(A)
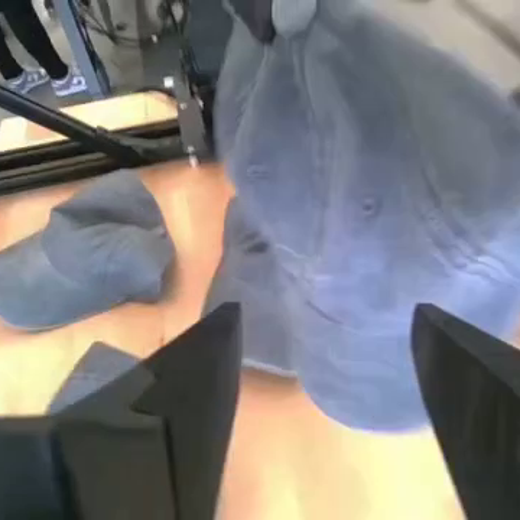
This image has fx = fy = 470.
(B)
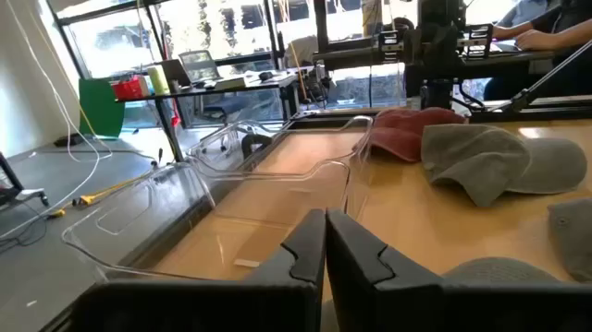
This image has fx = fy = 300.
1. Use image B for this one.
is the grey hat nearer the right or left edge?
right
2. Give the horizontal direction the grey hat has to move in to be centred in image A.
right
